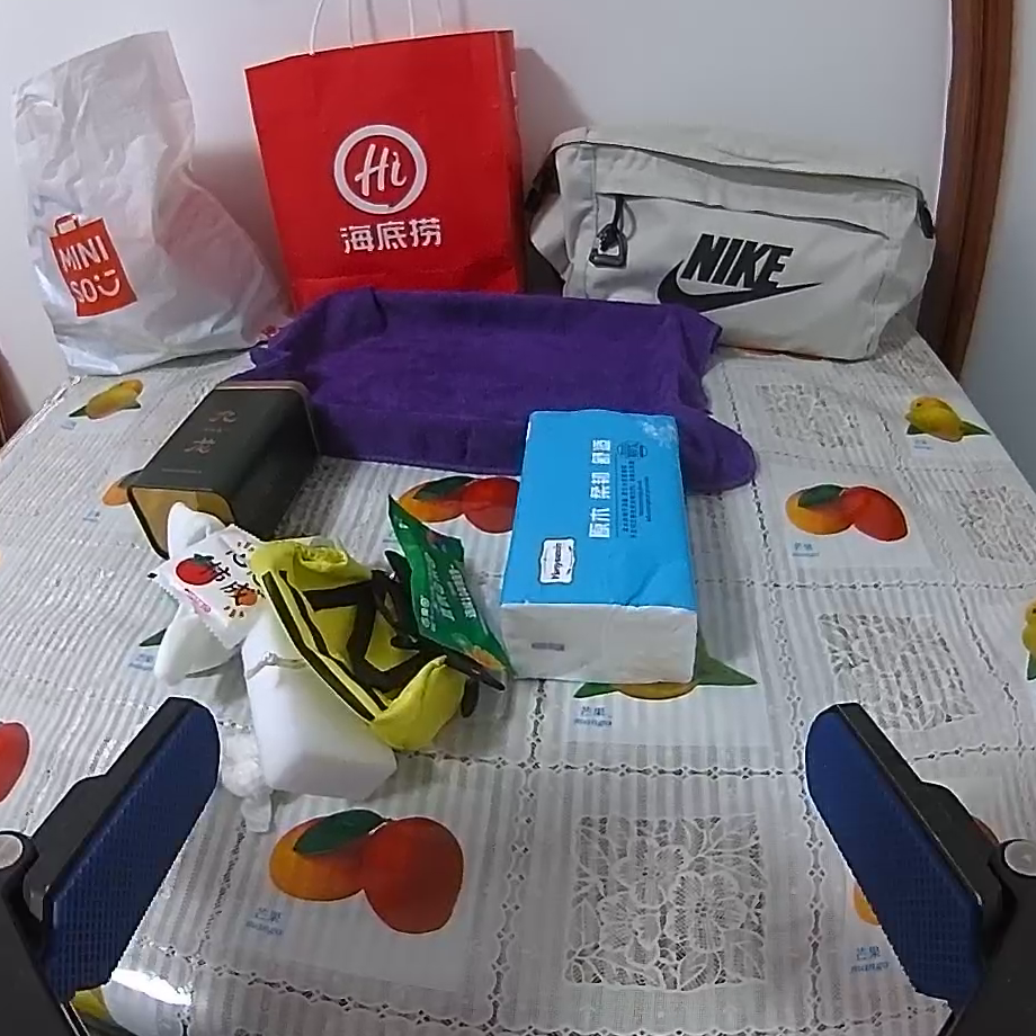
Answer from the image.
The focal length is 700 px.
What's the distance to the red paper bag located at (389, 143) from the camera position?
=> 54.2 cm
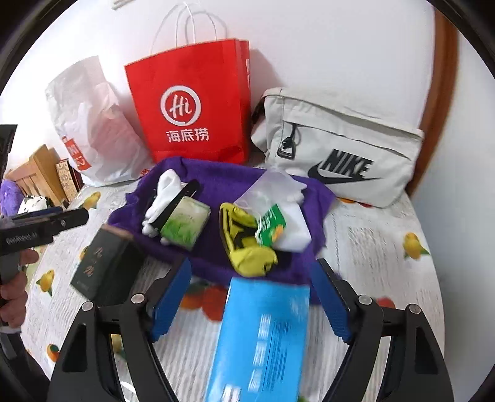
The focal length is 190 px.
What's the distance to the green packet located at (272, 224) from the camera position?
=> 24.2 cm
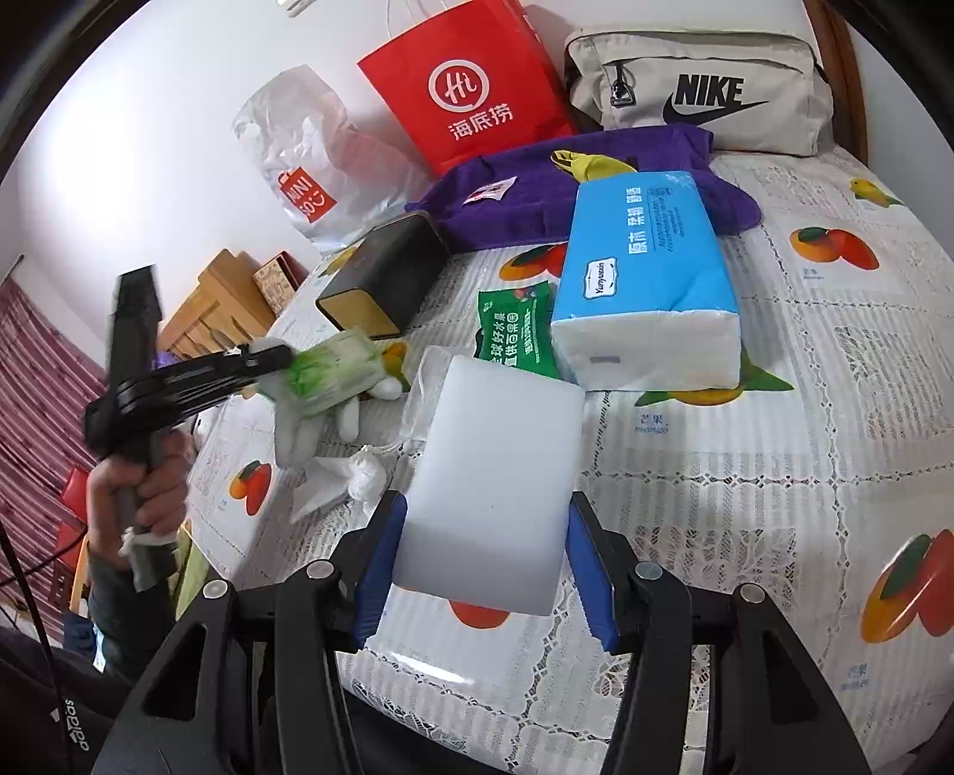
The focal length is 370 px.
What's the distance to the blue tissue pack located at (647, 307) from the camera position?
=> 14.0 cm
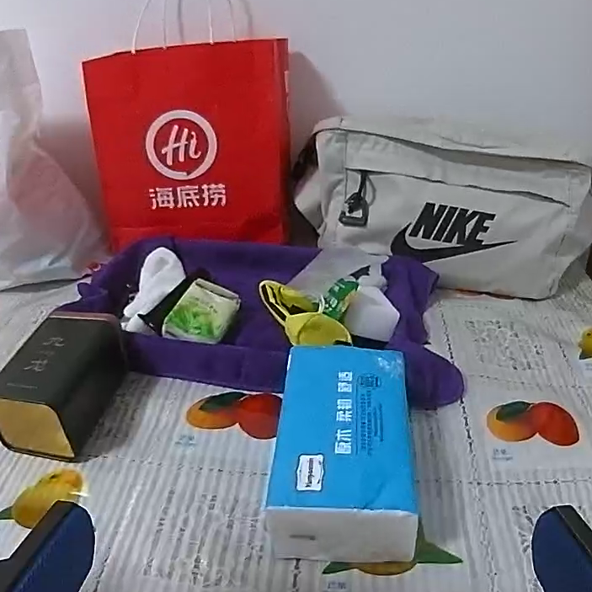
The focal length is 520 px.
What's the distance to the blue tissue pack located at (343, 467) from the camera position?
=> 29.8 cm
